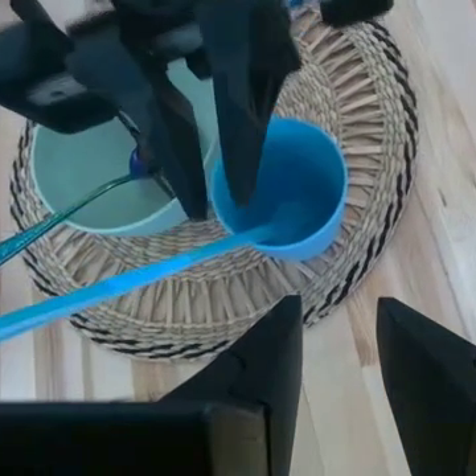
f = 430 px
<question>Lateral shift needed to align the end effector with the blue cup? In centimetres, please.</question>
<answer>left 0.9 cm</answer>
